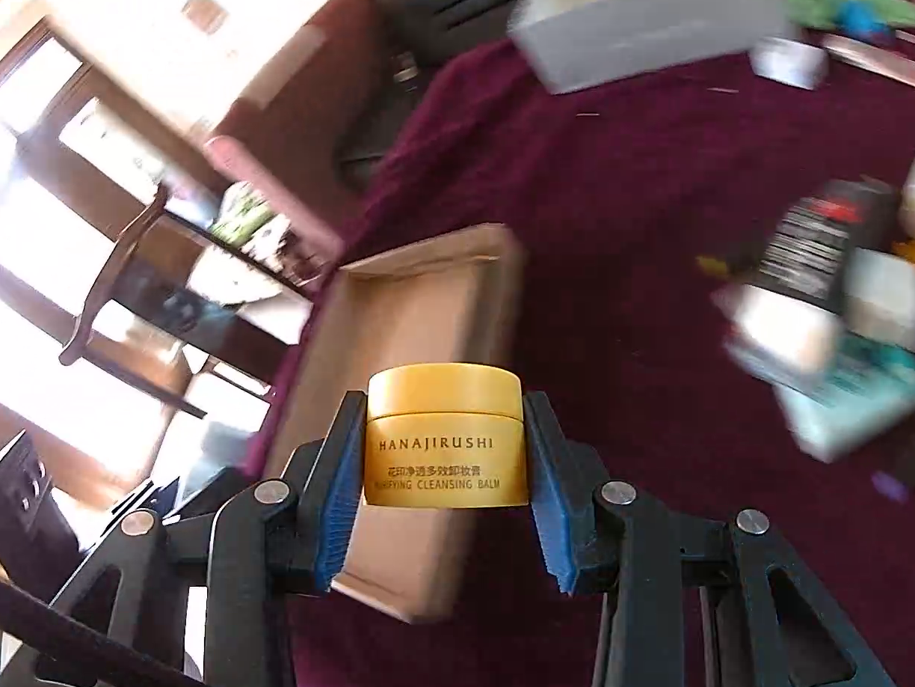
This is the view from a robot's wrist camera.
> To pick up the yellow cleansing balm jar, how wide is it across? Measure in mm. Roughly is fine. Format: JSON
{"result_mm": 33}
> In this picture, how far from the camera is the yellow cleansing balm jar? Measure in mm. Roughly is fine. Format: JSON
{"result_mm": 89}
